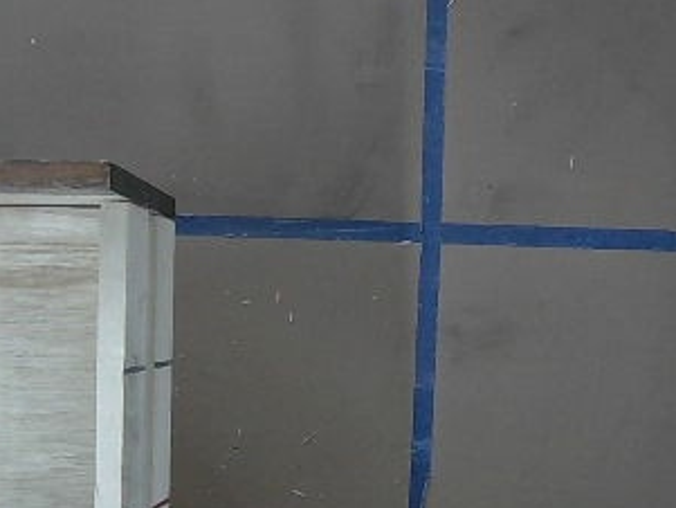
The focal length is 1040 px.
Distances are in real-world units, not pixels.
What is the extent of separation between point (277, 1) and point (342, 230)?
11.2cm

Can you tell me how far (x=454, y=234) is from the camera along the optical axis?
503mm

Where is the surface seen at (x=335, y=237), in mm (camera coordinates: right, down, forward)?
(-1, -8, 509)

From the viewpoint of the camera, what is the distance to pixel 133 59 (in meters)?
0.518

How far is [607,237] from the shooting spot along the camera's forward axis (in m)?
0.496

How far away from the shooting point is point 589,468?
498 mm

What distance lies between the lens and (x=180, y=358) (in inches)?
20.40

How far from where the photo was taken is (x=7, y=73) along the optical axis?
52.5cm

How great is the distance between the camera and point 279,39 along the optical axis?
51.0 cm

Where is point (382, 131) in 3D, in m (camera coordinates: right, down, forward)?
(0.022, -0.058, 0.506)

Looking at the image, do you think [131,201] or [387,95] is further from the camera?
[387,95]

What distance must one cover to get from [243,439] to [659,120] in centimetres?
25.3

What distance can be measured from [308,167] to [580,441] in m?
0.188

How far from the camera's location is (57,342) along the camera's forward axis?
39.7cm

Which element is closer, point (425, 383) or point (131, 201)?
point (131, 201)

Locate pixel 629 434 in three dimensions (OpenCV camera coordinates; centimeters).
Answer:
(14.2, 8.8, 49.6)

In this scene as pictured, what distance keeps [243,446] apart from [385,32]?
0.212 meters

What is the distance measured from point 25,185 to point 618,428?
0.301m

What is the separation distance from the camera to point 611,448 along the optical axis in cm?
49.7

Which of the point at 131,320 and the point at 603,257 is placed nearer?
the point at 131,320

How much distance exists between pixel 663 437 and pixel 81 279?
283 millimetres
